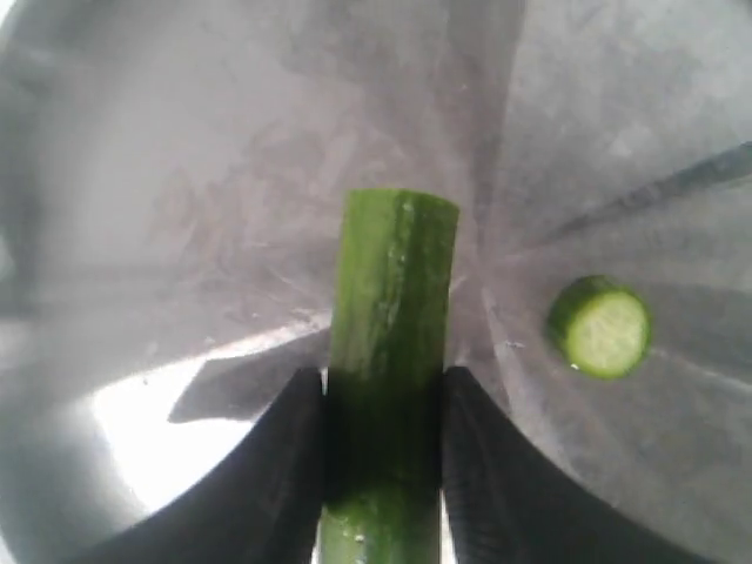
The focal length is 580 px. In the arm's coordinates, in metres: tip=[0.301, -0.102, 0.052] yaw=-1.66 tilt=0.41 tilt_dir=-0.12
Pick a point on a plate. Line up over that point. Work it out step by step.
Plate: pixel (178, 176)
Spot straight below the gripper: (382, 410)
Offset right in the image ≈ -0.054 m
Offset up in the image ≈ 0.054 m
Image right, in the arm's axes = (cos(yaw), sin(yaw)) = (cos(-1.66), sin(-1.66)) = (-0.089, -0.996)
Image up, in the arm's axes = (-sin(yaw), cos(yaw)) = (0.996, -0.089)
Move = offset right × image right + offset up × image up = -0.054 × (-0.089, -0.996) + 0.054 × (0.996, -0.089) = (0.059, 0.049) m
Target = tip + move = (0.301, -0.102) + (0.059, 0.049) = (0.360, -0.053) m
Length of the move = √(0.059² + 0.049²) = 0.077 m
Lined up already (within 0.02 m)? 0.077 ≥ 0.02, so no
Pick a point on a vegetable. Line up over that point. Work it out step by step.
Vegetable: pixel (390, 330)
Spot straight below the gripper: (382, 410)
Offset right in the image ≈ 0.001 m
Offset up in the image ≈ 0.017 m
Image right, in the arm's axes = (cos(yaw), sin(yaw)) = (cos(-1.66), sin(-1.66)) = (-0.089, -0.996)
Image up, in the arm's axes = (-sin(yaw), cos(yaw)) = (0.996, -0.089)
Move = offset right × image right + offset up × image up = 0.001 × (-0.089, -0.996) + 0.017 × (0.996, -0.089) = (0.017, -0.003) m
Target = tip + move = (0.301, -0.102) + (0.017, -0.003) = (0.318, -0.105) m
Length of the move = √(0.017² + (-0.003)²) = 0.017 m
Lined up already (within 0.02 m)? 0.017 < 0.02, so yes
